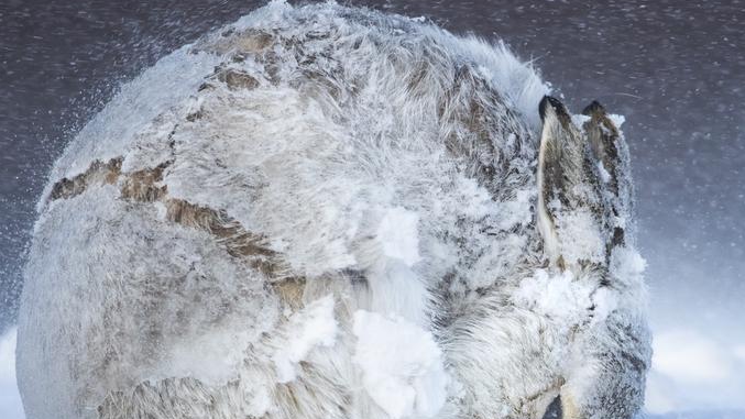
Please report the distance between the lens and the white hare curled into a ball. Measure in cm. Just the number.
72.8
